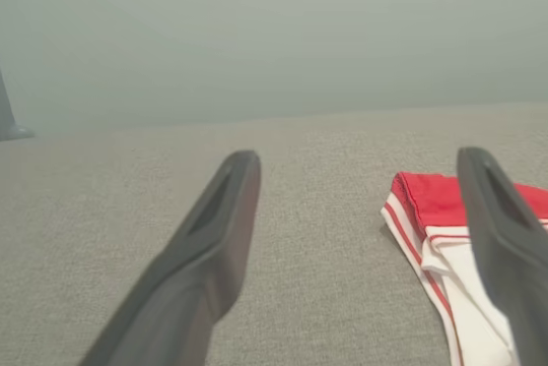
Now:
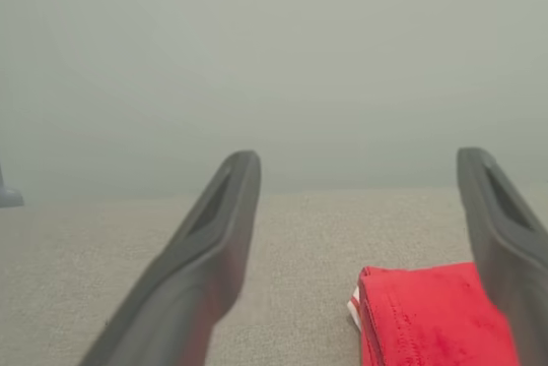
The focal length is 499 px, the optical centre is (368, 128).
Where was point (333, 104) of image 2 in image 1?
[346, 28]
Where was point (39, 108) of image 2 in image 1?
[43, 42]
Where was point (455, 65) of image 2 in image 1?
out of view
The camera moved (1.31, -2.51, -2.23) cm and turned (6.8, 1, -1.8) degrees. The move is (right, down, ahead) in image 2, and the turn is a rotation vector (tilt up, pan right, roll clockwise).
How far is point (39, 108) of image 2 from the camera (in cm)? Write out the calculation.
Same point in image 1: (43, 42)
Lens distortion: too large to triangulate
Estimated depth ≈ 73.0 cm
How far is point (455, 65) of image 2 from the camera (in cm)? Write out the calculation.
Same point in image 1: out of view, so can't triangulate
Estimated depth ≈ 82.9 cm
